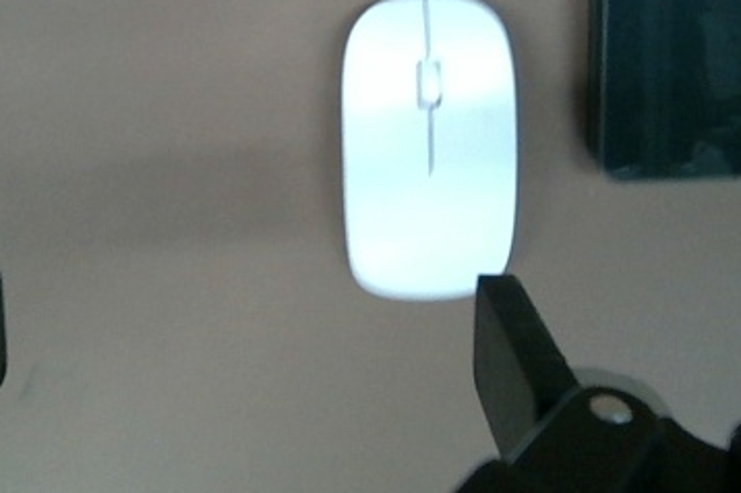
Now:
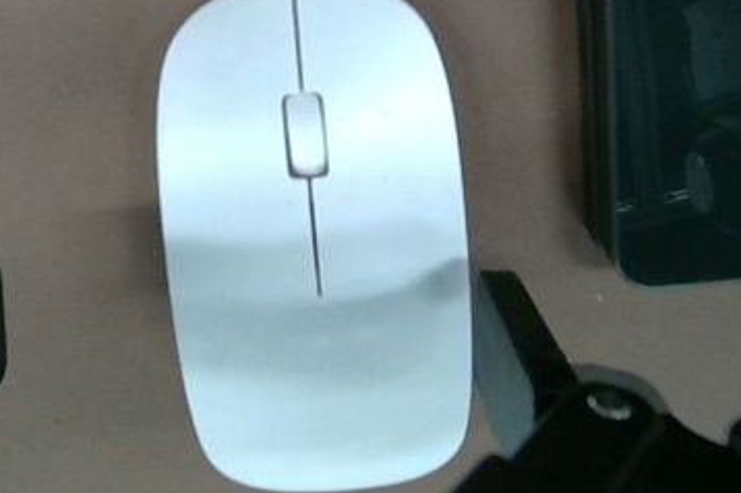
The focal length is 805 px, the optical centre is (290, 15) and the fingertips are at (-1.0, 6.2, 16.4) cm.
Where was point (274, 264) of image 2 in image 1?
[406, 154]
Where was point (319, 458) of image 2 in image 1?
[423, 270]
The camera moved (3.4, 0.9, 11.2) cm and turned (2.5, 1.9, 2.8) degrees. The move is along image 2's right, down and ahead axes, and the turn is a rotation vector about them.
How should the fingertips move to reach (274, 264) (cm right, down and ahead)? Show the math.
Match in image 1: (406, 154)
Lens distortion: small
Corrected for the turn = (406, 154) rotated by (-2.5, -1.9, -2.8) degrees = (387, 185)
Disparity in x = 387 - 274 = 113 px
Pixels from centre = 387 - 290 = 97 px
Depth = (focal length * move right - pixels from centre * move ahead) / disparity = (805 * 3.4 - 97 * 11.2) / 113 = (2737 - 1086.4) / 113 = 1650.6 / 113 = 14.6 cm
Right of the camera = (x - centre x) * depth / focal length = (274 - 290) * 14.6 / 805 = -0.3 cm
Down from the camera = (y - centre y) * depth / focal length = (264 - 15) * 14.6 / 805 = 4.5 cm
From the fingertips = (right, down, depth) - fingertips = (-0.3, 4.5, 14.6) - (-1.0, 6.2, 16.4) = (0.7, -1.7, -1.8) cm
Would closing now pinch that exact spot? no
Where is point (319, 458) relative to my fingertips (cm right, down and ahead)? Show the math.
Match in image 1: (423, 270)
Lens distortion: small
Corrected for the turn = (423, 270) rotated by (-2.5, -1.9, -2.8) degrees = (411, 301)
Disparity in y = 301 - 458 = -157 px
Pixels from centre = 301 - 15 = 286 px
Depth = (focal length * move down - pixels from centre * move ahead) / disparity = (805 * 0.9 - 286 * 11.2) / (-157) = (724.5 - 3203.2) / (-157) = -2478.7 / (-157) = 15.8 cm
Right of the camera = (x - centre x) * depth / focal length = (319 - 290) * 15.8 / 805 = 0.6 cm
Down from the camera = (y - centre y) * depth / focal length = (458 - 15) * 15.8 / 805 = 8.7 cm
From the fingertips = (right, down, depth) - fingertips = (0.6, 8.7, 15.8) - (-1.0, 6.2, 16.4) = (1.6, 2.5, -0.6) cm
Would closing now pinch that exact spot? no
